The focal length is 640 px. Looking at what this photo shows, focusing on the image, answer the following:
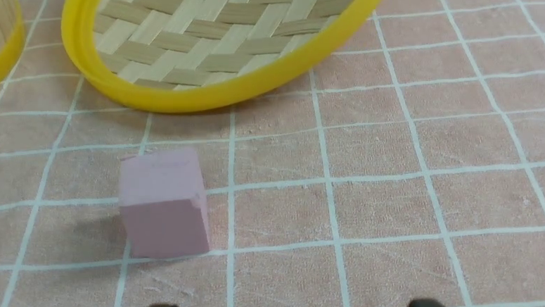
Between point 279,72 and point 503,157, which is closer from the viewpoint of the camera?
point 503,157

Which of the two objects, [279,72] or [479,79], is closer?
[279,72]

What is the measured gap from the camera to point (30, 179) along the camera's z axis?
33.6cm

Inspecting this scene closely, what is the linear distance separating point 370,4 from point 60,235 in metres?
0.206

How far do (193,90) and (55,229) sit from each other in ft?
0.347

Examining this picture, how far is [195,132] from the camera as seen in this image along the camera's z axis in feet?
1.176

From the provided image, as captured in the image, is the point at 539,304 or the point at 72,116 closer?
the point at 539,304

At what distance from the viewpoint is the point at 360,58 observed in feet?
1.331

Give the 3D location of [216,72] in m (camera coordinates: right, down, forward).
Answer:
(-0.033, -0.048, 0.381)

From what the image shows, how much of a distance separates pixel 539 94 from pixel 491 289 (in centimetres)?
14.7

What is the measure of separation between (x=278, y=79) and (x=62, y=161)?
126mm

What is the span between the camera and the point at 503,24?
1.390ft

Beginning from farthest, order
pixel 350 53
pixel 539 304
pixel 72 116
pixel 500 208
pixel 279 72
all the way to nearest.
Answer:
pixel 350 53 → pixel 72 116 → pixel 279 72 → pixel 500 208 → pixel 539 304

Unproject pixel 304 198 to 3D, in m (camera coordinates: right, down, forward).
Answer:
(0.016, 0.022, 0.310)

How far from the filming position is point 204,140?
352 mm

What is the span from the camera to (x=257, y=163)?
33.4cm

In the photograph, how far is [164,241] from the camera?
0.925ft

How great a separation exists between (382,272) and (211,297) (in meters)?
0.074

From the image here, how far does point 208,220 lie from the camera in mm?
305

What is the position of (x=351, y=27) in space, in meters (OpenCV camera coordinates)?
(0.043, -0.069, 0.356)

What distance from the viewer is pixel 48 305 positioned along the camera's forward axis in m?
0.271

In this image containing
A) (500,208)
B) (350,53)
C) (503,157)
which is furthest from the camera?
(350,53)

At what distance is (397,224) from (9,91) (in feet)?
0.848
